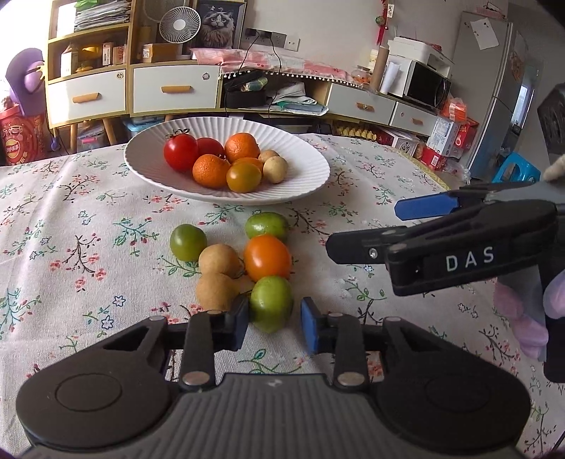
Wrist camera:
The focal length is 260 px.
From the lens, the green tomato @ [271, 308] is about 14.4 centimeters away.
The distance from the camera to the counter @ [71, 219] is 19.0 centimeters.
Measured from the camera, the farther of the tan fruit @ [216, 291] and the white ribbed bowl @ [307, 166] is the white ribbed bowl.
Of point [477, 126] and the orange tomato @ [267, 257], the one sitting further away is point [477, 126].
Measured from the camera, point [360, 114] is 125.6 centimeters away.
From the viewpoint of this photo, point [149, 291] is 16.0 centimeters away.
Point [339, 279] has a depth from the camera of 19.3 centimeters.
